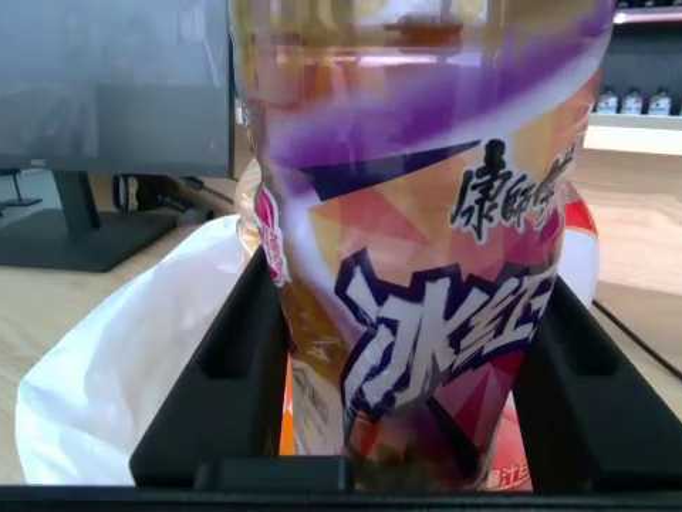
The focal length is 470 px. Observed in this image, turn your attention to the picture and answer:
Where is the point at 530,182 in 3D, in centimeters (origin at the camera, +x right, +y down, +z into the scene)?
(2.8, -1.1, 6.7)

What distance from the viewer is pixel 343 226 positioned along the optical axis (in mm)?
69

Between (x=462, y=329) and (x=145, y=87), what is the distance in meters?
0.574

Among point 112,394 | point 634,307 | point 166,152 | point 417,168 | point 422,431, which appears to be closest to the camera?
point 417,168

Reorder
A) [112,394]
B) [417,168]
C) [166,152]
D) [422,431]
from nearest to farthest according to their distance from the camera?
[417,168]
[422,431]
[112,394]
[166,152]

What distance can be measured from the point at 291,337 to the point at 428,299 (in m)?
0.033

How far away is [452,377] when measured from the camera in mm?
82

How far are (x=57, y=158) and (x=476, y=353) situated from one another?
647mm

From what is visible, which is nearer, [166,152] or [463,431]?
[463,431]

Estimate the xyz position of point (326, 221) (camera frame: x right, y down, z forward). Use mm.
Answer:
(-2, -5, 70)

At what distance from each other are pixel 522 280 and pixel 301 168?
40mm

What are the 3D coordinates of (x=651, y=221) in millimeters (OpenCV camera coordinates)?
(317, -35, 459)

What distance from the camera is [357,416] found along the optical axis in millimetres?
88

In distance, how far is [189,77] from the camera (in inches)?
21.16

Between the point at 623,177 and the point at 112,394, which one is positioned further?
the point at 623,177

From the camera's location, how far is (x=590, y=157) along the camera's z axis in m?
0.460

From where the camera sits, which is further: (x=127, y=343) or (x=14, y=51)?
(x=14, y=51)

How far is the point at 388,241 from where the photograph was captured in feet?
0.224

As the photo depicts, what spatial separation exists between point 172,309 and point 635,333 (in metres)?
0.390

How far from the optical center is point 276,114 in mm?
66

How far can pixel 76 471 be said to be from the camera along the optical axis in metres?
0.185

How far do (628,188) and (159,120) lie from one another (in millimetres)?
521

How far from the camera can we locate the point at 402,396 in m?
0.083
